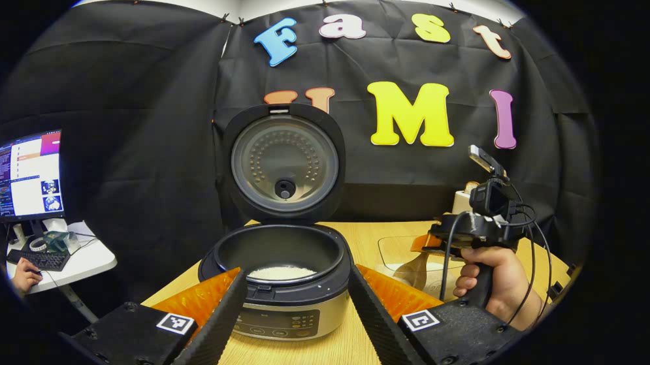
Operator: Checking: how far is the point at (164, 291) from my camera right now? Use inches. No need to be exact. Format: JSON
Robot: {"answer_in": 10}
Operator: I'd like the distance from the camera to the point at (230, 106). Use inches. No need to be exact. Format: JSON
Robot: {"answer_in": 32}
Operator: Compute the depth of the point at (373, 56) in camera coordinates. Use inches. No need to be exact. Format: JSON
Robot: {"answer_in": 27}
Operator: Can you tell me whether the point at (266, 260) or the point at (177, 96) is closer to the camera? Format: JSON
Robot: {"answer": "point at (266, 260)"}
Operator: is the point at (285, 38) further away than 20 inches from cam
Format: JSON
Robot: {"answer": true}
